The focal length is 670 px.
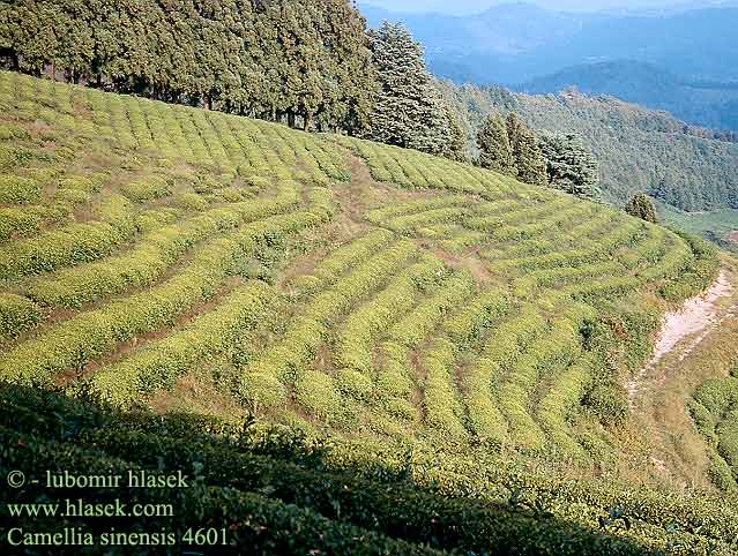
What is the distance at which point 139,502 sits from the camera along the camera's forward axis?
10.5 metres

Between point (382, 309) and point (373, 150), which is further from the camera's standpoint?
point (373, 150)

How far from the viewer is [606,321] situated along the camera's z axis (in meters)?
37.4

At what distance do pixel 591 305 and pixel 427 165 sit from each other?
19644mm

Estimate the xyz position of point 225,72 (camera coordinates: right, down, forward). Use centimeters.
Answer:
(-1218, -1753, 5662)

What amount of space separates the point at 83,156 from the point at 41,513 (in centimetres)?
2766

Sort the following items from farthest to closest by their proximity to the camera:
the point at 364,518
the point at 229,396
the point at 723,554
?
the point at 229,396 > the point at 723,554 > the point at 364,518

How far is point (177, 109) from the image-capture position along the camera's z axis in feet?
159

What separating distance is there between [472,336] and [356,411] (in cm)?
989

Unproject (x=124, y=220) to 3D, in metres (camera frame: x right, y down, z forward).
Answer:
(-10.27, -2.40, 27.92)

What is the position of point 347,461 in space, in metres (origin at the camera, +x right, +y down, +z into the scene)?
(-0.54, 4.52, 16.33)

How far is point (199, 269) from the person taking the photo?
26.9 metres

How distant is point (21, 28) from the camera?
47.3 metres

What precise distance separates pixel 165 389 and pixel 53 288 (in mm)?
5044

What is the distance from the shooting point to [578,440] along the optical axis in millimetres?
28000

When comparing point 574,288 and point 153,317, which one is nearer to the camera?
point 153,317

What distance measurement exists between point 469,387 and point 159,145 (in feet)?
79.9

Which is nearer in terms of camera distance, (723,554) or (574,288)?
(723,554)

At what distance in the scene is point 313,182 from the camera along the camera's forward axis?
4272 centimetres

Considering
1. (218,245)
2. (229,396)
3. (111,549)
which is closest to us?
(111,549)

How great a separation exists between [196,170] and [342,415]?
2072cm

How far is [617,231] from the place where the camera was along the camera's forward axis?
166 feet

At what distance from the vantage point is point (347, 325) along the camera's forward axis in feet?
91.7
